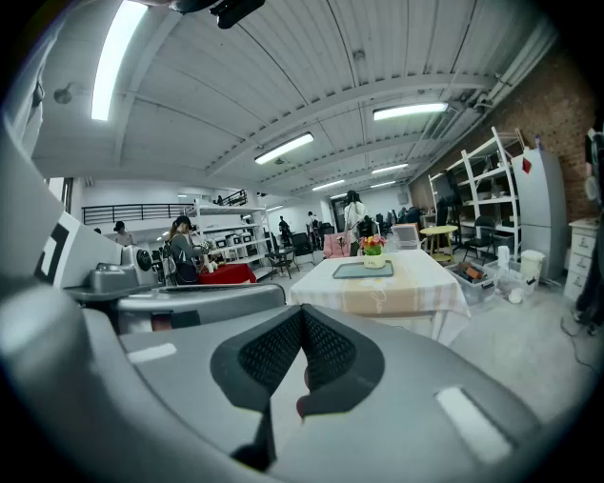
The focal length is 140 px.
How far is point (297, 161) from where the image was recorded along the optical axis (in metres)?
3.501

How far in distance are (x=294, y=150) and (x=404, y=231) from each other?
281.6cm

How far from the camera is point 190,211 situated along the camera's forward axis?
2347 millimetres

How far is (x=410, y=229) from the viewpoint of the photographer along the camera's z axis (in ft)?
6.575

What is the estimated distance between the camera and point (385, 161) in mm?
4131

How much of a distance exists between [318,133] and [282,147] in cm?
90.9

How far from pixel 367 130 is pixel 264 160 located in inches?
88.58

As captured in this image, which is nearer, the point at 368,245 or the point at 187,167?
the point at 368,245

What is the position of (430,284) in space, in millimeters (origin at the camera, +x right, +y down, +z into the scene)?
(521, 182, 463)

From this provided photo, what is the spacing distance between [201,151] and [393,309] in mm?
3414

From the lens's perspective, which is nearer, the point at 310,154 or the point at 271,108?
the point at 271,108

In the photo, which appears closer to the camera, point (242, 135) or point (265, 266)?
point (242, 135)

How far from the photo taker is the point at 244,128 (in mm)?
1860

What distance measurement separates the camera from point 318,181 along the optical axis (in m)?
5.202

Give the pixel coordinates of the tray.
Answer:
(357, 272)

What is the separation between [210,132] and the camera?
5.648ft

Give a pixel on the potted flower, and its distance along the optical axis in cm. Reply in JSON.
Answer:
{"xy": [374, 251], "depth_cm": 80.2}

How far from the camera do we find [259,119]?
1.747 metres

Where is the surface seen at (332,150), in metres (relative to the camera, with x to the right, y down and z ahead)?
(0.780, -2.280, 3.206)
